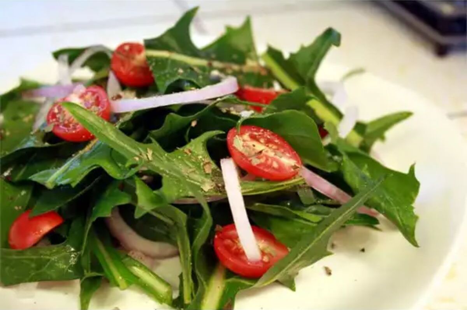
Please report the distance between the lens and the green stem located at 204,62. (in centimetres)
Around 34.4cm
the depth at the green leaf located at 315,240 (centimetres)?
Around 26.5cm
Along the viewing direction, how far away is the tomato flesh located at 238,254 (centimetres)?
Around 27.3cm
how far apart the tomato flesh located at 238,254 and the sliced red onion located at 177,97
(in centimetres)
Around 6.1cm
